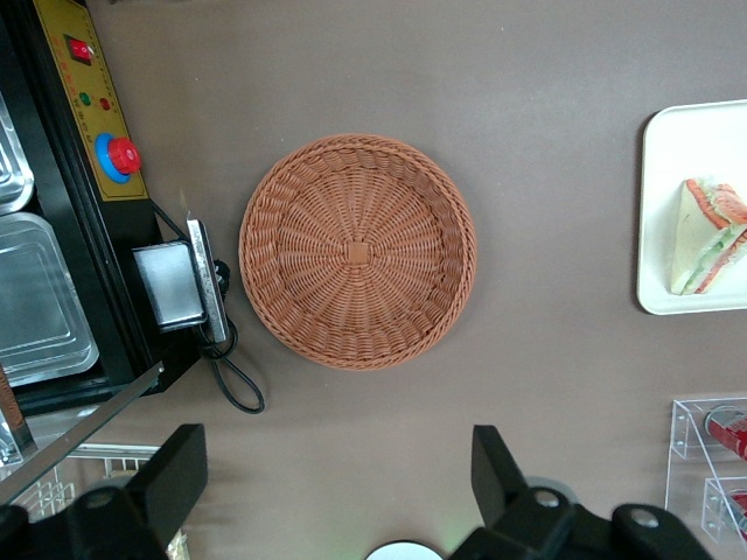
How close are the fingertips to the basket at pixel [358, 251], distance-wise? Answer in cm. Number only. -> 43.9
